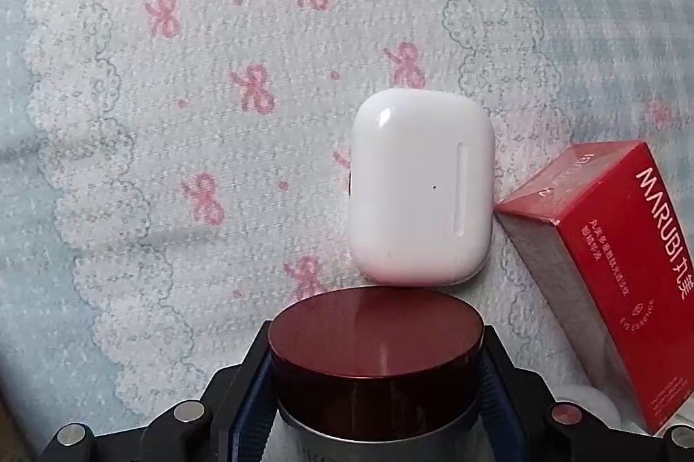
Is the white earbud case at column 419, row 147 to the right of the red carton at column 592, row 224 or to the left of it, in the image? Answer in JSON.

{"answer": "left"}

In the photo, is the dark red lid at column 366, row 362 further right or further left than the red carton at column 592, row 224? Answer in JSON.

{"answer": "left"}

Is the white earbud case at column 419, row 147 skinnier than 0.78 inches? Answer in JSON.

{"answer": false}

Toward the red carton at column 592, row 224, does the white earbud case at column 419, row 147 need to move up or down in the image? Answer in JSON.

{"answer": "down"}

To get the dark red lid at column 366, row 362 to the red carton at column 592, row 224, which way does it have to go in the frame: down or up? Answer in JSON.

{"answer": "up"}

